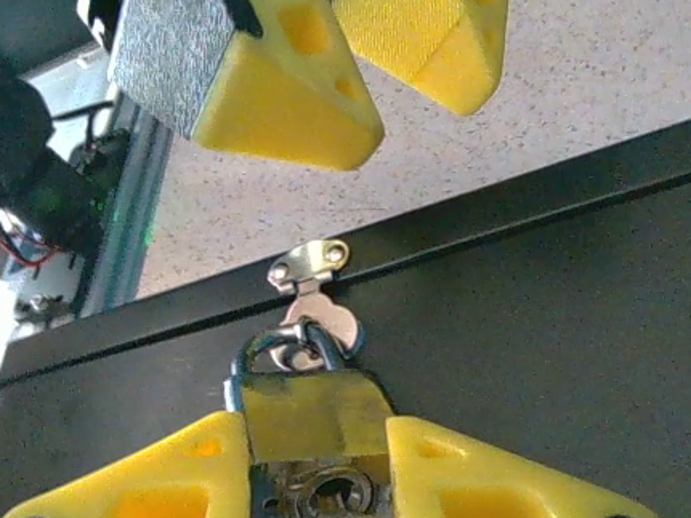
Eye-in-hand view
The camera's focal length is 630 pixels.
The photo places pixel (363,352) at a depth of 14.5 cm.
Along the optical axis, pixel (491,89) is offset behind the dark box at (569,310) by 3.0 cm.
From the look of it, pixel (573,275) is 13.5 cm from the camera.
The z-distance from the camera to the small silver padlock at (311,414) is 10.3 cm.
